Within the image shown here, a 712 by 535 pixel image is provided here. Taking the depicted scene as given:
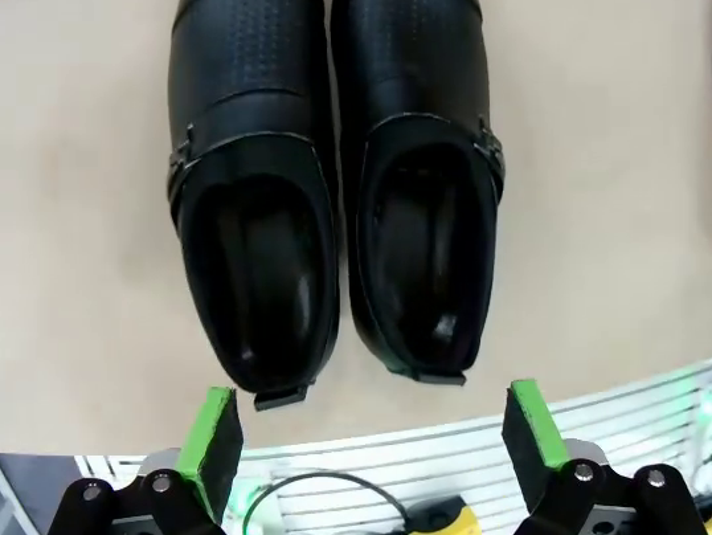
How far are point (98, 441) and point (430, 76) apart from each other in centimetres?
33.0

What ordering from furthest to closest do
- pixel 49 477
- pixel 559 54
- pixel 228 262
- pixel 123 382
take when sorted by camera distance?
pixel 49 477, pixel 123 382, pixel 559 54, pixel 228 262

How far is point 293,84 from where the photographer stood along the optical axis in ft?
0.630

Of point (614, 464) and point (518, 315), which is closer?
point (518, 315)

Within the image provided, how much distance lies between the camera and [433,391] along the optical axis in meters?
0.324

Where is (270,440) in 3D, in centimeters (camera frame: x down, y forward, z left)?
(12.1, 32.0, 6.1)

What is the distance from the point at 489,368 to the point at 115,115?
296mm

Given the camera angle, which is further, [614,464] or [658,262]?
[614,464]

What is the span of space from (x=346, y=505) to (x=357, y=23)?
0.494 meters

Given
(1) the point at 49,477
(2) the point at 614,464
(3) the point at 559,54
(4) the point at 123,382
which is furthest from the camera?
(1) the point at 49,477

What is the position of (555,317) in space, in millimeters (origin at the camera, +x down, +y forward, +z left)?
(36, 321, -141)

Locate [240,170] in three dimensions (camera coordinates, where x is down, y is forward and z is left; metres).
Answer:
(-0.036, 0.175, 0.044)

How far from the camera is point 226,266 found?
206 millimetres

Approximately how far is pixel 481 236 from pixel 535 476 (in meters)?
0.127

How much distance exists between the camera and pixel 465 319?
0.216 meters

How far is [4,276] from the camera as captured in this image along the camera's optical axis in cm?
26.8

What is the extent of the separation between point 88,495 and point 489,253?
0.605 feet

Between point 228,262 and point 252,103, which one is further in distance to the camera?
point 228,262

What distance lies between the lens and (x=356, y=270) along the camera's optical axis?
0.211 m

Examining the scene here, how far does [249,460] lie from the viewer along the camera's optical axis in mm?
484

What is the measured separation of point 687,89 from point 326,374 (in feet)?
1.119

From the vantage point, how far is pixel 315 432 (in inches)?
12.68

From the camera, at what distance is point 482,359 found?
0.322 meters
